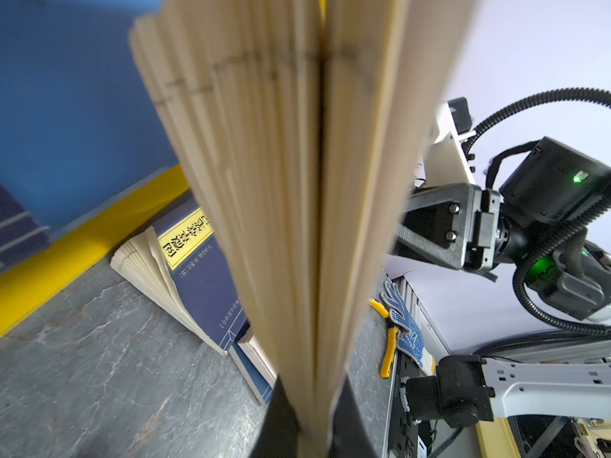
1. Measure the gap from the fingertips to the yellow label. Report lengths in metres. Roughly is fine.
0.23 meters.
